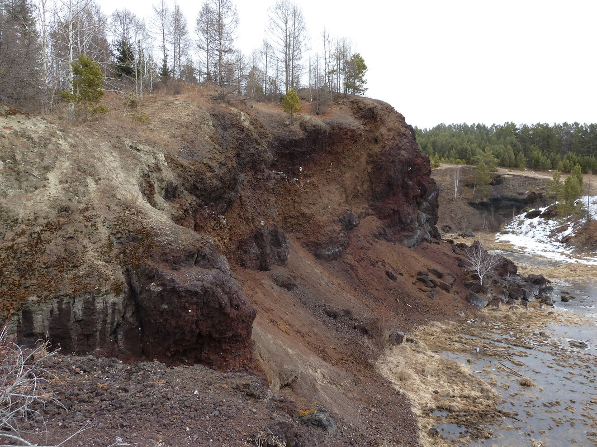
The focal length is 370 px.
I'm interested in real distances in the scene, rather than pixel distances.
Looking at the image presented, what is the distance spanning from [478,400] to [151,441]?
1086 centimetres

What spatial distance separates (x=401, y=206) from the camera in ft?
87.2

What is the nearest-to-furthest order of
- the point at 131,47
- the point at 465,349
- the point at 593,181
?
the point at 465,349
the point at 131,47
the point at 593,181

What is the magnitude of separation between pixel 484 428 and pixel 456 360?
4320 mm

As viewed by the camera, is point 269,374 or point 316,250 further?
point 316,250

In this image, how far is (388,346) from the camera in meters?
14.8

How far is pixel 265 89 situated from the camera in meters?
36.9

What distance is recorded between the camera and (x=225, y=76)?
809 inches

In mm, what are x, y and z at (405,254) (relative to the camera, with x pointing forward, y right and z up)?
(23812, 6941, -2030)

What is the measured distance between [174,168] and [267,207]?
238 inches

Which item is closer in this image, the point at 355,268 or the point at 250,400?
the point at 250,400

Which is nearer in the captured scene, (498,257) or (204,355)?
(204,355)

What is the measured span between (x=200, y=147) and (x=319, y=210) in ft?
28.3

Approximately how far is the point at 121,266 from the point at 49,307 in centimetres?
152

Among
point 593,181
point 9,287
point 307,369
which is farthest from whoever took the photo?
point 593,181

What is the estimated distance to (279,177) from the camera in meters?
20.1

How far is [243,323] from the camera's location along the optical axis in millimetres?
8680

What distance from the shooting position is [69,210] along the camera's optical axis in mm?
8133

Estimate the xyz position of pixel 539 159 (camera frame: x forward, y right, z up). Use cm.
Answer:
(6681, 4378, 1159)

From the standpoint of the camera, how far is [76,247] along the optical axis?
7645 mm

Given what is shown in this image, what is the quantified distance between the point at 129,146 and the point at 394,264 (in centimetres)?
1623

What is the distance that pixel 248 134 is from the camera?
1783 centimetres

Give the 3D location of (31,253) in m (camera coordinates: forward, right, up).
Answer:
(7.12, -5.19, -0.59)
